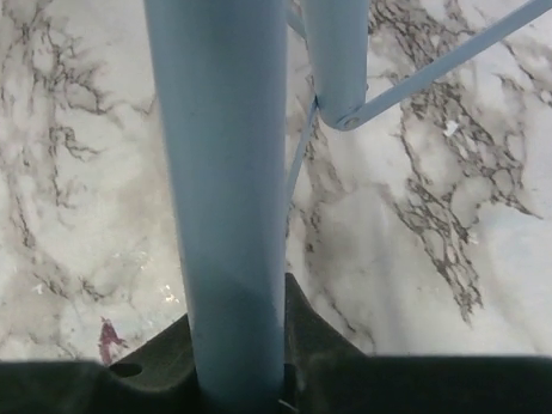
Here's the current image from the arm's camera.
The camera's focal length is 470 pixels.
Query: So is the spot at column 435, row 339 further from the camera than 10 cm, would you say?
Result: Yep
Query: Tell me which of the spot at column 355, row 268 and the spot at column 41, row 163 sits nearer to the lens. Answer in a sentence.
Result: The spot at column 355, row 268 sits closer.
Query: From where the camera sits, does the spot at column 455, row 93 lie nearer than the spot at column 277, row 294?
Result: Nope
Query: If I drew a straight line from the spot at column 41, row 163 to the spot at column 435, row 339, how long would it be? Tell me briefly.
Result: ~22.7 cm
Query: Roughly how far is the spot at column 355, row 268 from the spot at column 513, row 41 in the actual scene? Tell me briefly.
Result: roughly 14.0 cm
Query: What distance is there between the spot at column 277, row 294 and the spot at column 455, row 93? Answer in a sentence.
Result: It's about 20.1 cm.
